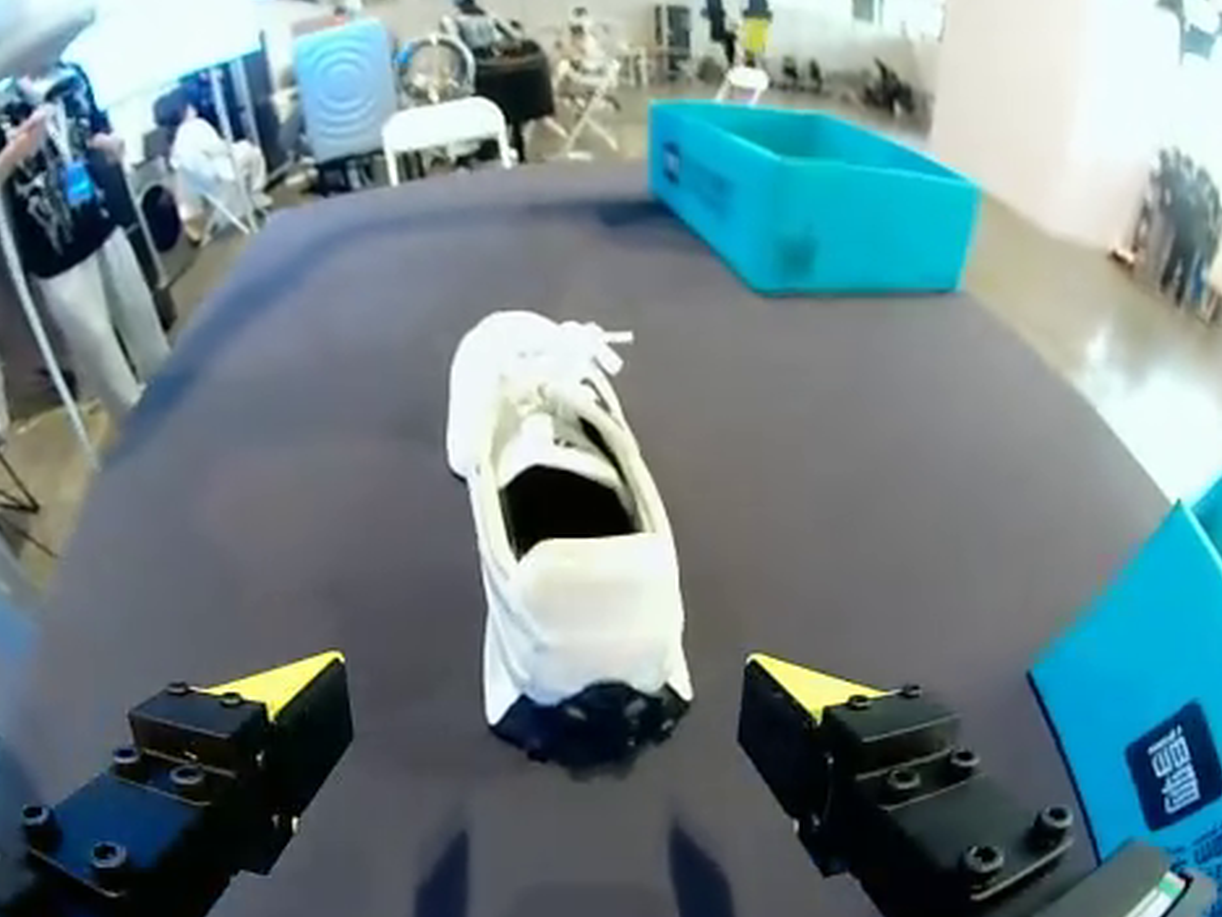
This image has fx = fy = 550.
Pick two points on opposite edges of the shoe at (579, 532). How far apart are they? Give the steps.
True size ≈ 7.7 cm
Edges: (479, 548), (668, 519)
Apparent size = sqrt((668 - 479)^2 + (548 - 519)^2) = 191 px
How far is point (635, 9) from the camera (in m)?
4.72
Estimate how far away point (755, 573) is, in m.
0.28
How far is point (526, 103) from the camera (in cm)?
231.8
